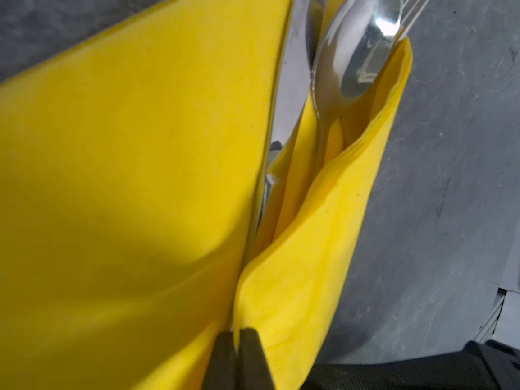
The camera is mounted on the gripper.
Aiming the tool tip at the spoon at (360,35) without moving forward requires 1.7 inches to the right and 3.2 inches up.
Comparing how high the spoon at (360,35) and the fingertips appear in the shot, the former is higher.
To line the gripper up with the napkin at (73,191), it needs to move 1.4 inches to the left.
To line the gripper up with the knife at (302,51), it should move 1.0 inches to the right and 3.0 inches up.
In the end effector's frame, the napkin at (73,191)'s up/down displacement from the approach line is 2.1 inches up.
